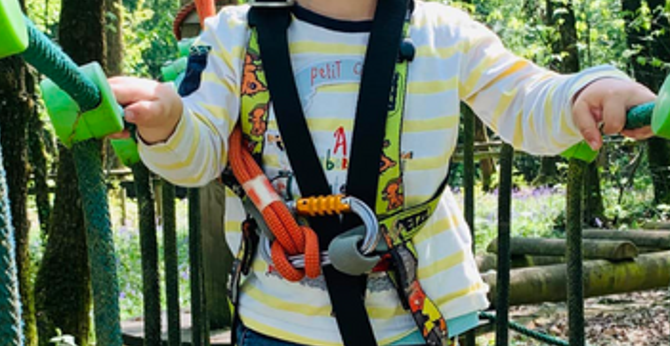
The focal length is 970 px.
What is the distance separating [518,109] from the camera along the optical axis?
5.36 ft

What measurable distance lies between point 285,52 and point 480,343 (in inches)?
197

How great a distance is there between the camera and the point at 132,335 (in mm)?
3266

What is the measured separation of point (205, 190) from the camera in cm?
319

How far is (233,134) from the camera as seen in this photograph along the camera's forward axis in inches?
63.5

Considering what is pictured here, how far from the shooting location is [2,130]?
4.74 metres

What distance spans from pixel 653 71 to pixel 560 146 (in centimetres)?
1000

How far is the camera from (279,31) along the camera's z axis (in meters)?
1.61

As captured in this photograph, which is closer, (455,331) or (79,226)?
(455,331)

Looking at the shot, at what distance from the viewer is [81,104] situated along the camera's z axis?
123 centimetres

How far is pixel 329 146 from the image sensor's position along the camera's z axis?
1.57 m

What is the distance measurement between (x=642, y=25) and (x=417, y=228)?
927 centimetres

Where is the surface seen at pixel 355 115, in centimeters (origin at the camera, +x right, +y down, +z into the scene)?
(3, -9, 154)

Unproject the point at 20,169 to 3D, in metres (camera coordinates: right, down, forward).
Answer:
(-1.48, -0.02, 4.67)

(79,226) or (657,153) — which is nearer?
(79,226)

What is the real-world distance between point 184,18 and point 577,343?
1.58 meters

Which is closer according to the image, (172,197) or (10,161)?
(172,197)

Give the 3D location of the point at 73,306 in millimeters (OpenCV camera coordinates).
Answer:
(-1418, 724, 5416)

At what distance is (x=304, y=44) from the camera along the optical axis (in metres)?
1.64

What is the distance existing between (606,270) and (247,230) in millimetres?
2799

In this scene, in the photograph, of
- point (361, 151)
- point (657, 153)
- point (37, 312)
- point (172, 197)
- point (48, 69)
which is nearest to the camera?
point (48, 69)

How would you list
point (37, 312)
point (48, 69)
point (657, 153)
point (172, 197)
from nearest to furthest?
point (48, 69) → point (172, 197) → point (37, 312) → point (657, 153)

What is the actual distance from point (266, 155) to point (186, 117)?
184mm
